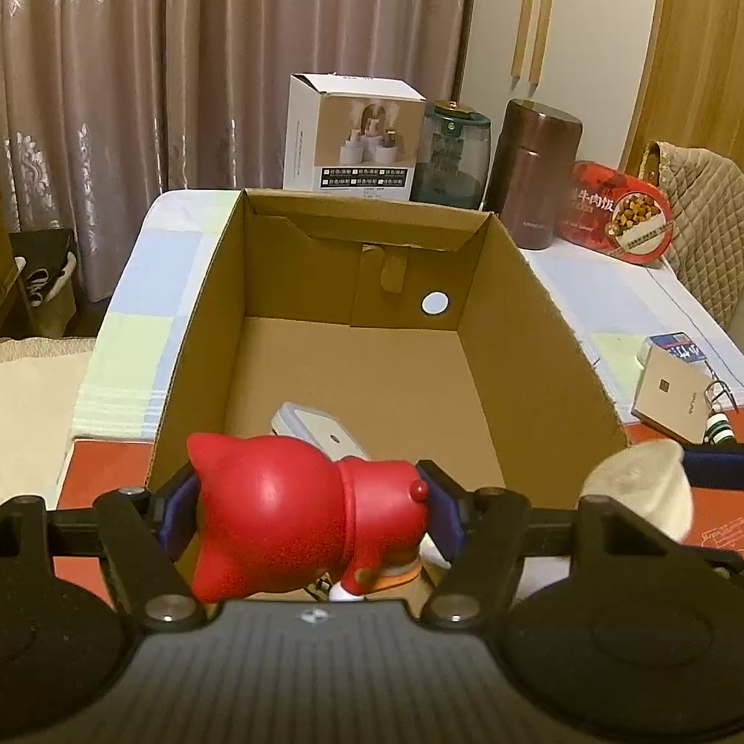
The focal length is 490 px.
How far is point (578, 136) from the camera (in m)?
0.534
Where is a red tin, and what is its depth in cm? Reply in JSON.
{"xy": [620, 211], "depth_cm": 60.8}
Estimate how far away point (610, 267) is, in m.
0.615
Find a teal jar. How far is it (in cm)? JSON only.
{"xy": [454, 156], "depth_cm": 56.0}
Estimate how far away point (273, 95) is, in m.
1.325
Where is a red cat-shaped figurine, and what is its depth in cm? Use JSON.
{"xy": [288, 523], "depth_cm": 11.2}
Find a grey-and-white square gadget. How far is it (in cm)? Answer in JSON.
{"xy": [324, 429], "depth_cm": 29.8}
